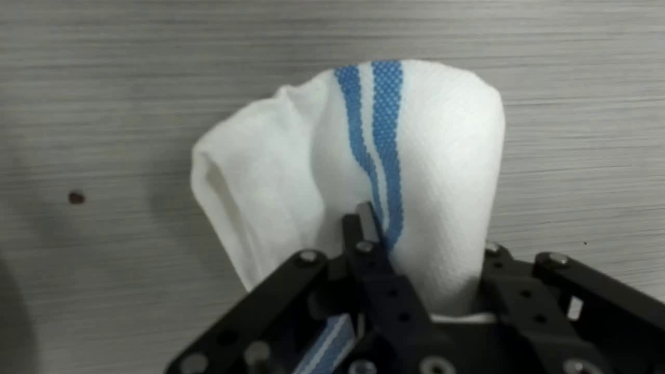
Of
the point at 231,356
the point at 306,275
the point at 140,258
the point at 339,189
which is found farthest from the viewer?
the point at 140,258

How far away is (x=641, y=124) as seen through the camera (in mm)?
185

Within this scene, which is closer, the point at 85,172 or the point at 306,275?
the point at 306,275

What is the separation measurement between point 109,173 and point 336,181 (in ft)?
0.301

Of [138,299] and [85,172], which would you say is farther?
[138,299]

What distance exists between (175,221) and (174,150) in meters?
0.032

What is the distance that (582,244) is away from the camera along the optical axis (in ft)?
0.679

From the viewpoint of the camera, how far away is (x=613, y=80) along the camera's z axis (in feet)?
0.571

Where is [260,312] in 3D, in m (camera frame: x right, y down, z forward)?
(-0.018, 0.031, 0.095)

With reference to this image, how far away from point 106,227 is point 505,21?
0.188 meters

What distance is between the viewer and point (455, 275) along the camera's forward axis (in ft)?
0.375

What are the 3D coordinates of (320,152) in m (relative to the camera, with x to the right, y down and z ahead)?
(-0.005, -0.013, 0.143)

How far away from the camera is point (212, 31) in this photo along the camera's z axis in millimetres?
142

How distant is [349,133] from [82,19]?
0.103 m

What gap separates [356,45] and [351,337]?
0.110m

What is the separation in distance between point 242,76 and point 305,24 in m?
0.031

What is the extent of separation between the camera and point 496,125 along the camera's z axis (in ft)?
0.396

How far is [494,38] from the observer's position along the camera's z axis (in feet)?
0.521

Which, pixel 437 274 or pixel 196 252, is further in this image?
pixel 196 252

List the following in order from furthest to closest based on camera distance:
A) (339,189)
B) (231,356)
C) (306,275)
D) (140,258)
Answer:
(140,258), (339,189), (306,275), (231,356)

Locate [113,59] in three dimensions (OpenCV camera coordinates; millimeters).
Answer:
(-81, -47, 140)

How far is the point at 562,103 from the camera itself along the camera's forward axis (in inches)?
6.87

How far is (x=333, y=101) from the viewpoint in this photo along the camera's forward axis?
0.447ft
